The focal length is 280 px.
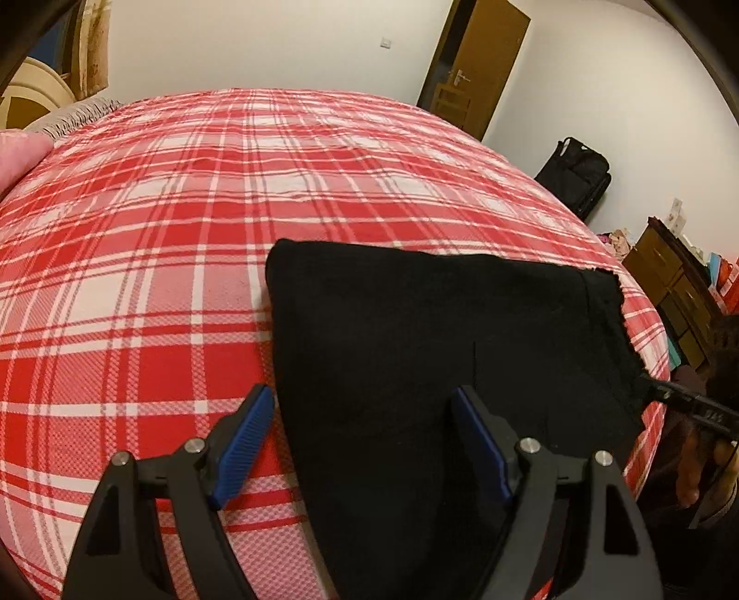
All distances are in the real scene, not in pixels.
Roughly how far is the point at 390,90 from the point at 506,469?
254.8cm

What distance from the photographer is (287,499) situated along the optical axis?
102 mm

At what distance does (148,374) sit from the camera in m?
0.116

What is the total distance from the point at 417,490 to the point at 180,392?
0.391ft

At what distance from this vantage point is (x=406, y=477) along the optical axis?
9.8 centimetres

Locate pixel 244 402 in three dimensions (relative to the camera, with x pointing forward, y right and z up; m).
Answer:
(0.098, -0.045, -0.034)

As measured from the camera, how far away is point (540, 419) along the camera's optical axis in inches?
4.96

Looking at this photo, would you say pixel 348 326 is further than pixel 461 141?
No

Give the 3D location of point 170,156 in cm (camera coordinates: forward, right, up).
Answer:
(28.4, -26.9, 22.3)

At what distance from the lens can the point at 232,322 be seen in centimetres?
15.4

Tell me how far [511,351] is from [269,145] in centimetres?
42.4

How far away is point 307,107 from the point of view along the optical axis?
2.018 feet

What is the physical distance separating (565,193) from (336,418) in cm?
232.9

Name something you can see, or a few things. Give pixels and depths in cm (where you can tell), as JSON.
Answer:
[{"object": "wooden dresser", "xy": [679, 296]}, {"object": "red plaid bed", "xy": [185, 231], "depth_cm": 19.5}, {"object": "black bag", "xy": [578, 175], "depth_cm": 145.8}, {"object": "brown door", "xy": [480, 65]}]

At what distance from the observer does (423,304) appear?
0.158m

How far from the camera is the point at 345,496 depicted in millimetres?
91

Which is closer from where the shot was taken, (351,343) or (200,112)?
(351,343)
